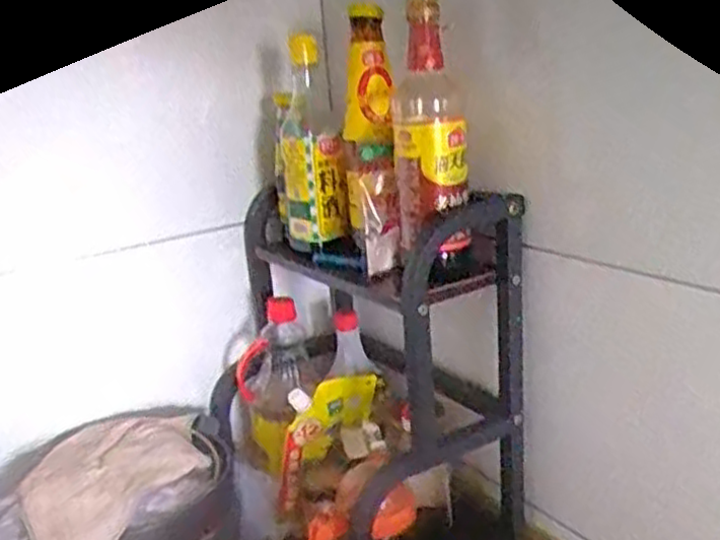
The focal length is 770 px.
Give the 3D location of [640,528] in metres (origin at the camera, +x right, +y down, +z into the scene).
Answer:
(0.299, 0.276, 0.818)

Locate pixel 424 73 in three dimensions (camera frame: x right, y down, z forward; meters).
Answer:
(0.060, -0.184, 0.720)

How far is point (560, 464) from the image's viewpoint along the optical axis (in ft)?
2.718

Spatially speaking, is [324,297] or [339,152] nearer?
[339,152]

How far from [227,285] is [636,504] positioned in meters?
0.695

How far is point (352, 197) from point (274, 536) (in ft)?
1.329

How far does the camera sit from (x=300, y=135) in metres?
0.868

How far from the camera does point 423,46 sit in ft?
2.345

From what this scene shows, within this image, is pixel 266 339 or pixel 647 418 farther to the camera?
pixel 266 339

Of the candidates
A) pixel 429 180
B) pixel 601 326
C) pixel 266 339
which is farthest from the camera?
pixel 266 339

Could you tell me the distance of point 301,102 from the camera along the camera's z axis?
866 mm

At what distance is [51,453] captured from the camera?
2.855ft

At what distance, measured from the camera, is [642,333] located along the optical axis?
0.800m

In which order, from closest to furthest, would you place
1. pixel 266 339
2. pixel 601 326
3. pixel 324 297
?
pixel 601 326 → pixel 266 339 → pixel 324 297

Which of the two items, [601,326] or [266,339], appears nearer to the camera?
[601,326]

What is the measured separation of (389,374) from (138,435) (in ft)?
0.991

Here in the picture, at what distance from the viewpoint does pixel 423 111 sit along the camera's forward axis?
731 millimetres

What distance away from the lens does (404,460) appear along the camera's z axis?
2.514ft

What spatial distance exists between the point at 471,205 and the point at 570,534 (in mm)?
376

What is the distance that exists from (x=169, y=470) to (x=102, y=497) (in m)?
0.069

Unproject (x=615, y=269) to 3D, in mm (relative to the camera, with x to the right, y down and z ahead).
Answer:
(262, -1, 788)

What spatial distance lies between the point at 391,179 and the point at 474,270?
125 mm

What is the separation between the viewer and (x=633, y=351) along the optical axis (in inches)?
31.58
